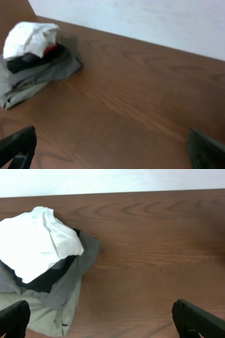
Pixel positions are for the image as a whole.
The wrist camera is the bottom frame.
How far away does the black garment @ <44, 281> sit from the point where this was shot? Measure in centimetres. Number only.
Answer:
38.5
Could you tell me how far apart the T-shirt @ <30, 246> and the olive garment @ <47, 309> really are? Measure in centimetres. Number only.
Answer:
17.2
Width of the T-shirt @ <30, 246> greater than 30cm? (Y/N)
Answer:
N
